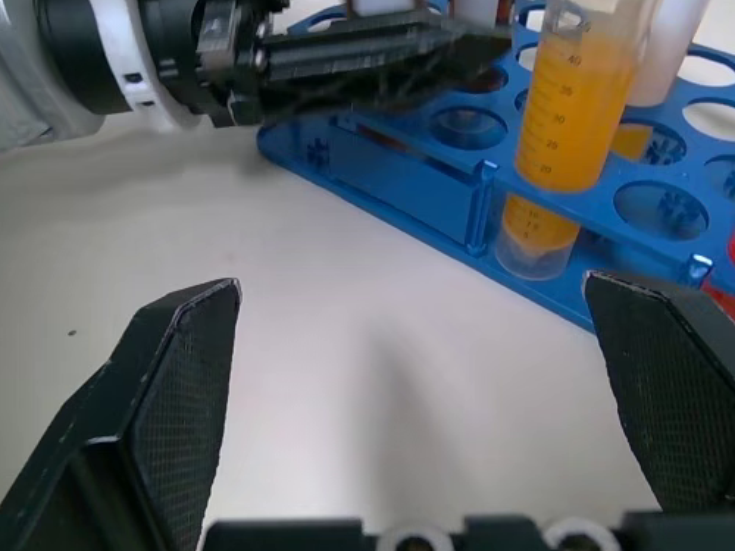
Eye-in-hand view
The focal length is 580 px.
Question: Please verify whether the lens is less than 0.06 m from the orange tube at pixel column 581, row 77. Write 1 for yes and 0 for no.
Answer: 0

Question: Along the viewing direction, how far away is the blue rack at pixel column 722, row 218? Give it in metres. Just the number.
Answer: 0.180

Question: Which is further off, the surface at column 238, row 62 or the surface at column 479, row 141?
Answer: surface at column 479, row 141

Question: How much distance separates the camera from the surface at column 513, row 344? Give it in metres. Just the number.
Answer: 0.199

Question: Estimate the camera's range to the surface at column 262, row 426. Give it in metres. Just the number.
Answer: 0.176

Question: distance camera the surface at column 299, row 231
Give it in metres. Just the number.
Answer: 0.236

Question: What distance is the surface at column 447, row 416 from the camera at? Give it in metres. Just the number.
Answer: 0.180

